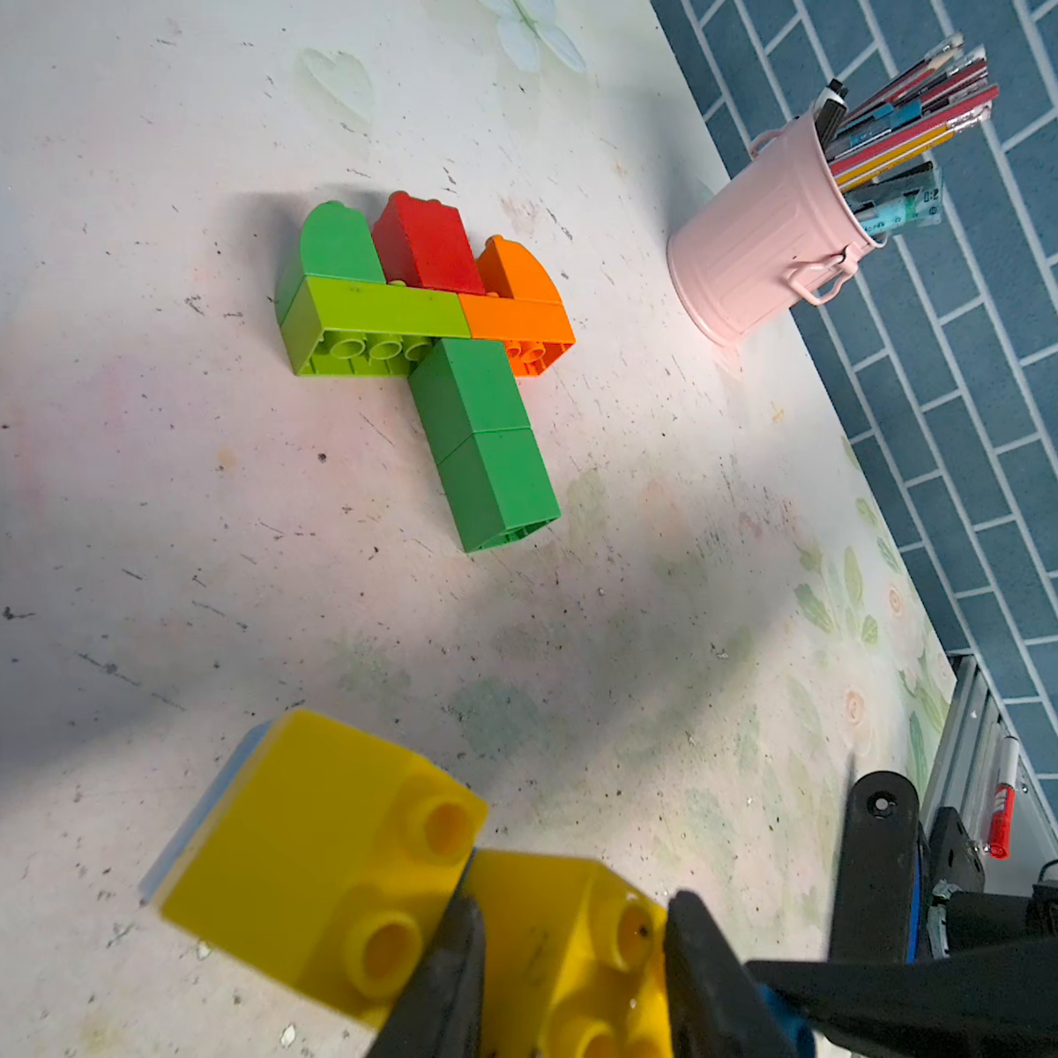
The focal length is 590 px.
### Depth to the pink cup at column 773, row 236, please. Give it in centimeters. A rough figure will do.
About 38 centimeters from the camera.

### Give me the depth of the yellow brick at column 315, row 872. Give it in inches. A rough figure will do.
It's roughly 3 inches from the lens.

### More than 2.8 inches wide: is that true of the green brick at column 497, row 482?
no

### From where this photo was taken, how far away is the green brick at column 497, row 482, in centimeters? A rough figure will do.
24 centimeters.

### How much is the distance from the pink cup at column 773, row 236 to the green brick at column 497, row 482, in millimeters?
Roughly 274 millimeters.

